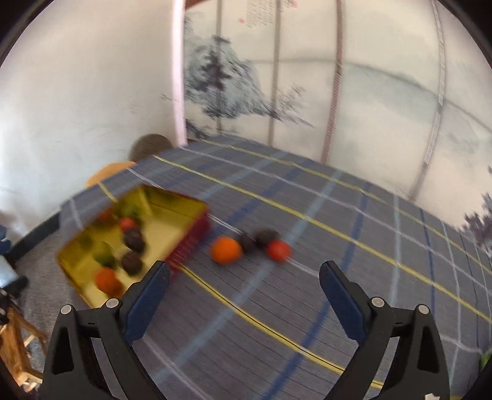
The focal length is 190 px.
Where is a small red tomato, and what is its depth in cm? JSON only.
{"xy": [279, 250], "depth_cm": 26.0}
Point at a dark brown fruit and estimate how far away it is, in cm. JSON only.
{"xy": [132, 264], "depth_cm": 22.9}
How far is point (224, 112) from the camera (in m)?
1.35
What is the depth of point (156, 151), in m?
1.59
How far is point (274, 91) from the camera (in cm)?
103.3
